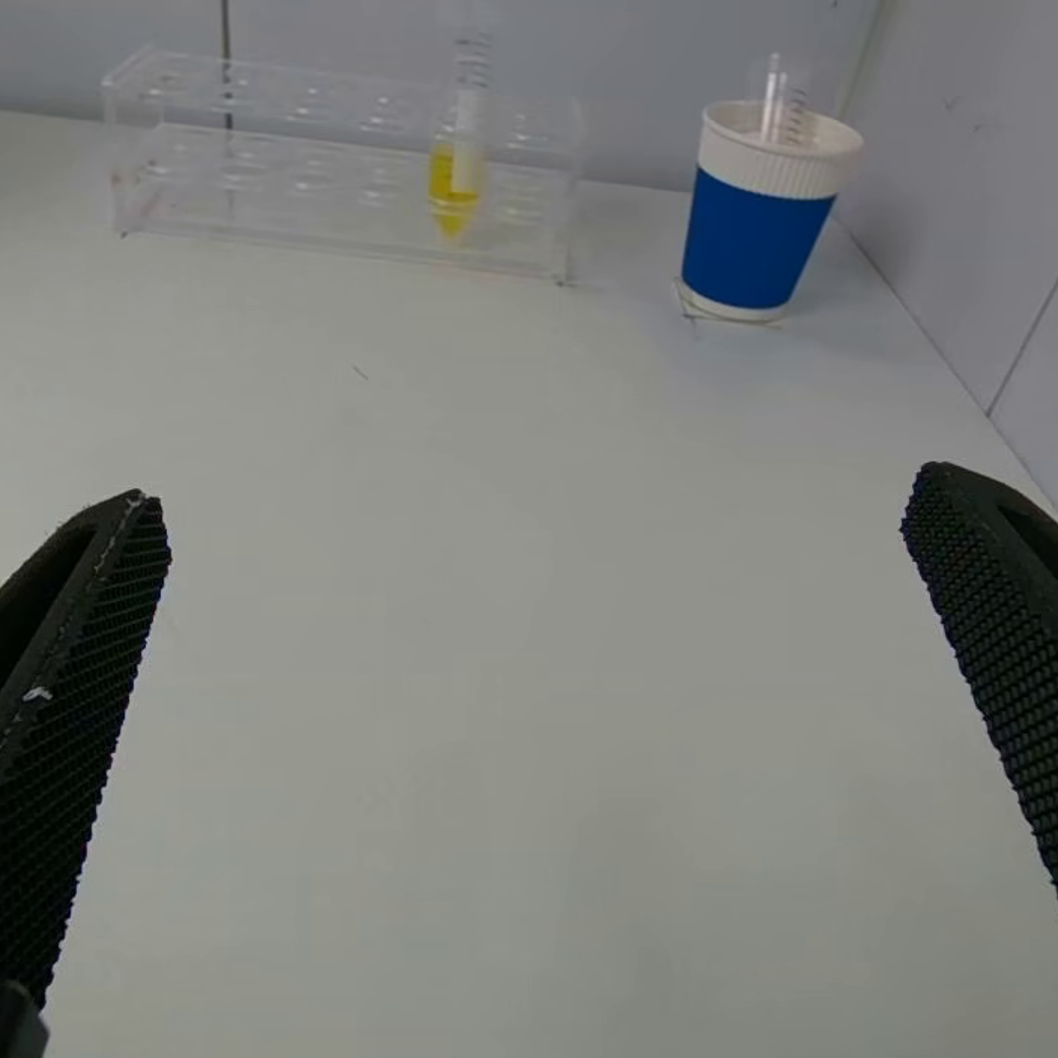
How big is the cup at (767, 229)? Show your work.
Actual span ~ 8.8 cm
Edges: (755, 320), (780, 143)
Span in the image = sqrt((780 - 755)**2 + (320 - 143)**2) = 179 px
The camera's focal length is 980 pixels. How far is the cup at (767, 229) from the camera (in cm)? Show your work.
Distance = focal length * actual span / span in the image = 980 * 8.8 / 179 = 48.2 cm
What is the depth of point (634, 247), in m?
0.570
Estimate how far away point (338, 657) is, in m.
0.293
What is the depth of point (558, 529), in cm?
35.3
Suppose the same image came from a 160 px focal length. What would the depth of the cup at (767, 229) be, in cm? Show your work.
Distance = focal length * actual span / span in the image = 160 * 8.8 / 179 = 7.9 cm
